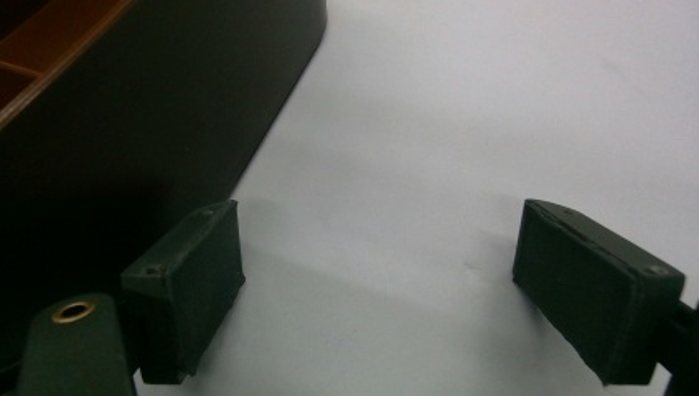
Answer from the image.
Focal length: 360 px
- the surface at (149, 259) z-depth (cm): 7.2
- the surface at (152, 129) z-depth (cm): 10.9
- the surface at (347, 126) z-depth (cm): 17.1
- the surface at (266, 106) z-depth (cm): 16.3
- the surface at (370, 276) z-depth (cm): 13.6
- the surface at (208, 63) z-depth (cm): 12.3
